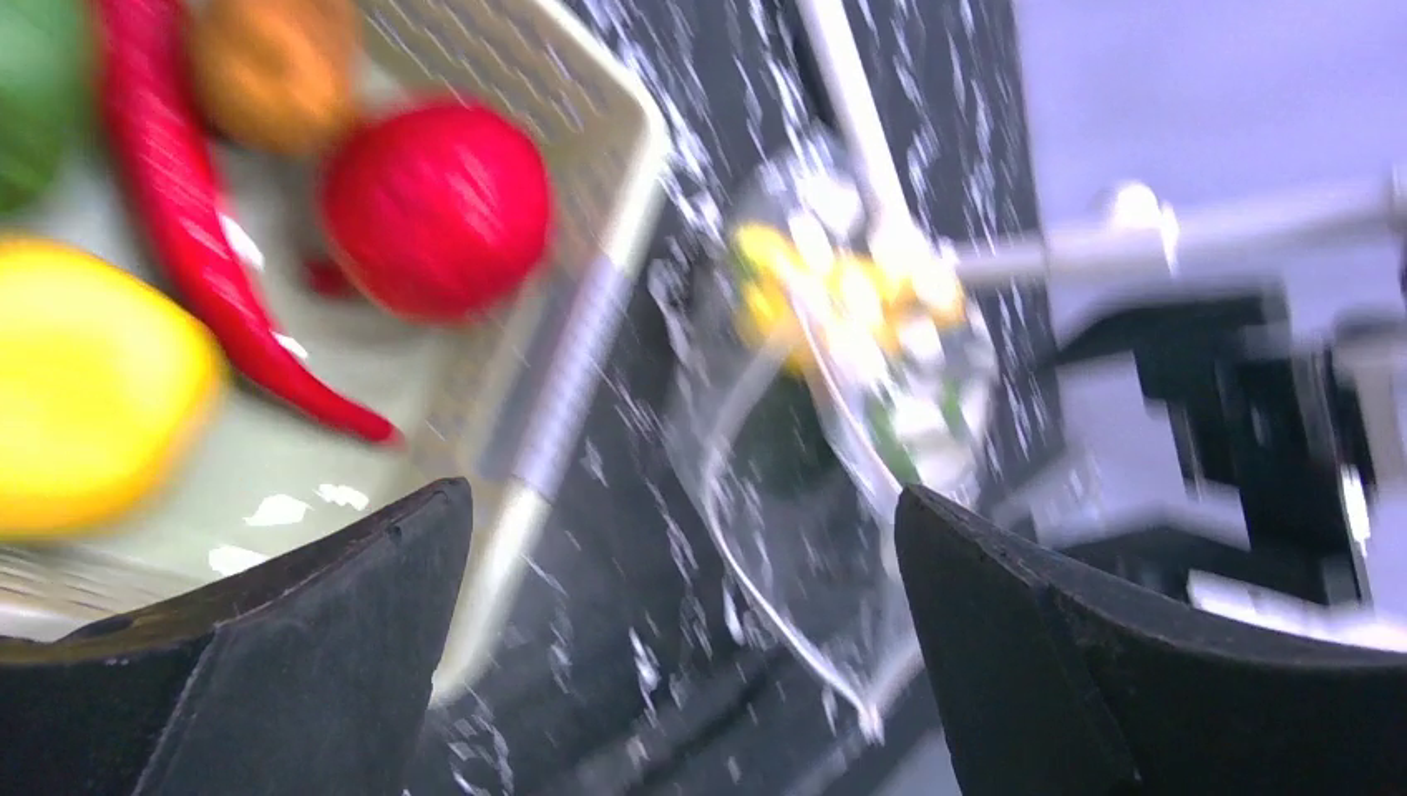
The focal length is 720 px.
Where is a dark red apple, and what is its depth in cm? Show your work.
Location: (432, 186)
Opposite edges: (330, 251), (546, 174)
Apparent size = sqrt((546 - 330)^2 + (251 - 174)^2) = 229 px
Physical size: about 7.0 cm
Distance = focal length * physical size / apparent size = 720 * 7.0 / 229 = 22.0 cm
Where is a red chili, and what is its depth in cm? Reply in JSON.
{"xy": [143, 92], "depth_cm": 19.3}
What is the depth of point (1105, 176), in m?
0.73
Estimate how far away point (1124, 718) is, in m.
0.07
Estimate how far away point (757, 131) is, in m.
0.42
